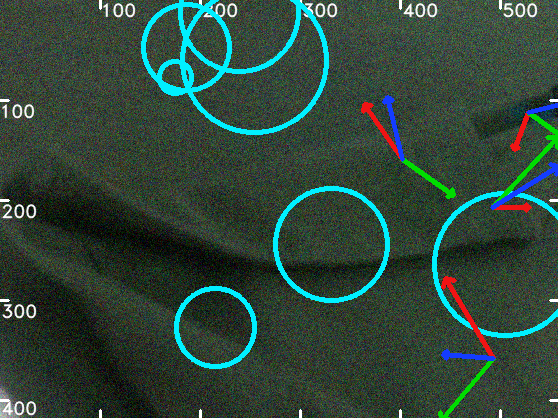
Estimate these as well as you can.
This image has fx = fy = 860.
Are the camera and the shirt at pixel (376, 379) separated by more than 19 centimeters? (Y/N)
Y.
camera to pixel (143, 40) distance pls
About 39.8 centimeters.
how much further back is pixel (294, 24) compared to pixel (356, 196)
About 9.9 centimeters.
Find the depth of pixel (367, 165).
About 35.1 centimeters.
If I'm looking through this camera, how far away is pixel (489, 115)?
About 40.1 centimeters.
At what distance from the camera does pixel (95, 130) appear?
About 33.9 centimeters.
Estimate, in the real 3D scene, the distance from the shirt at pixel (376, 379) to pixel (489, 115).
About 17.5 centimeters.
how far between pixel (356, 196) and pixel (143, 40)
About 13.2 centimeters.
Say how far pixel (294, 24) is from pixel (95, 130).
About 14.0 centimeters.
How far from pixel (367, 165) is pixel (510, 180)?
About 6.3 centimeters.
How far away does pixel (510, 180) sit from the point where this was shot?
About 36.6 centimeters.
